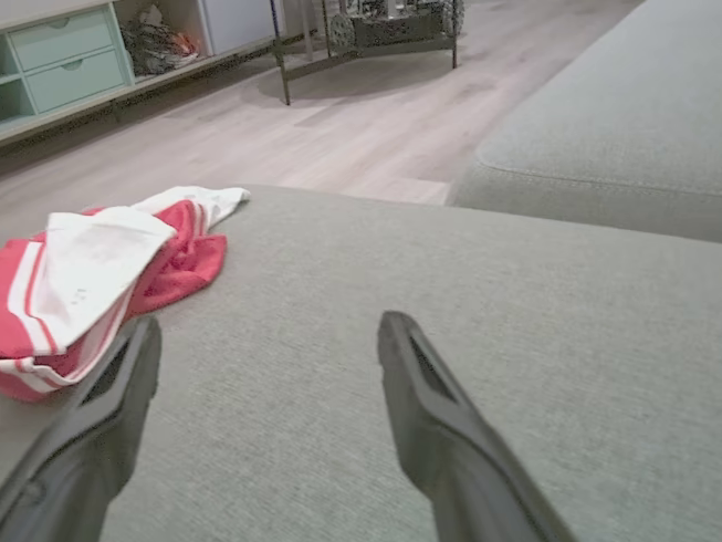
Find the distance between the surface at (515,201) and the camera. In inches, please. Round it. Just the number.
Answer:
23
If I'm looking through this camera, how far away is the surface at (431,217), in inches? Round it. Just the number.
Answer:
17
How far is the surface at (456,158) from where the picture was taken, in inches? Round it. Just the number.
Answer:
60
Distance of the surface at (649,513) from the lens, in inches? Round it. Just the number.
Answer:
8
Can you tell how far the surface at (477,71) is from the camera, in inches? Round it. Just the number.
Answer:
90
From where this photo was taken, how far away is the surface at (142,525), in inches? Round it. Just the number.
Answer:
8
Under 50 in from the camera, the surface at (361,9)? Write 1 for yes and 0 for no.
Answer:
0
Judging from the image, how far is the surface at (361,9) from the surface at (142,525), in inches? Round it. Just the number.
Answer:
123
